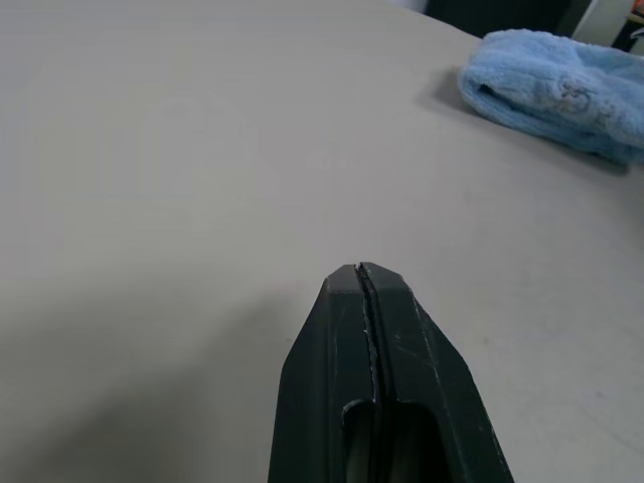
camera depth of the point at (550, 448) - 4.8 inches
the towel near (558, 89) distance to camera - 11.1 inches
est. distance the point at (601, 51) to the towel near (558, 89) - 3.0 inches
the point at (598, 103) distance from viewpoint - 10.8 inches
